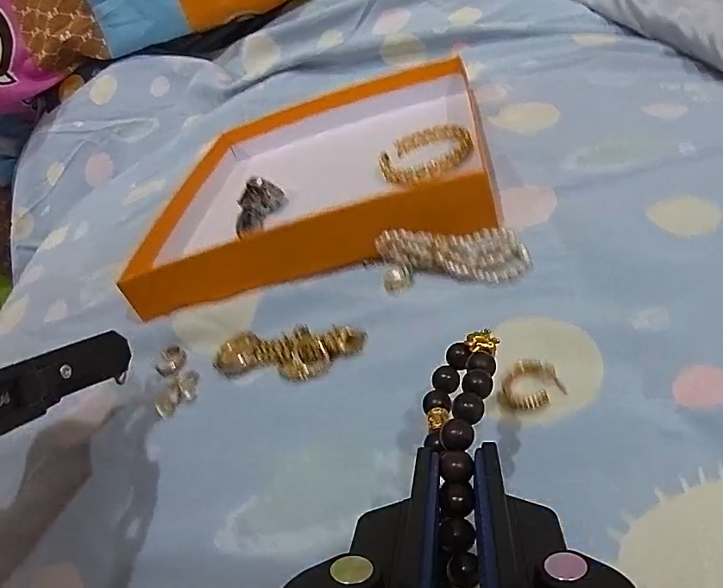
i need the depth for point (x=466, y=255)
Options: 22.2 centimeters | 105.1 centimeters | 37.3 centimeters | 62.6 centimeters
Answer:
22.2 centimeters
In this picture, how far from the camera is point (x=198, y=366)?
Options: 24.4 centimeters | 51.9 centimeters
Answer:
24.4 centimeters
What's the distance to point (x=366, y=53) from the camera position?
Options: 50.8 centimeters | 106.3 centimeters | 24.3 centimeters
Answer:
50.8 centimeters
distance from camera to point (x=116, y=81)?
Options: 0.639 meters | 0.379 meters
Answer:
0.639 meters
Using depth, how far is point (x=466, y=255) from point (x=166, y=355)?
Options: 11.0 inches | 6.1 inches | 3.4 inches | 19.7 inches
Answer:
6.1 inches
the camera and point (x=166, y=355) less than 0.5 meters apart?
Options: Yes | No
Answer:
Yes
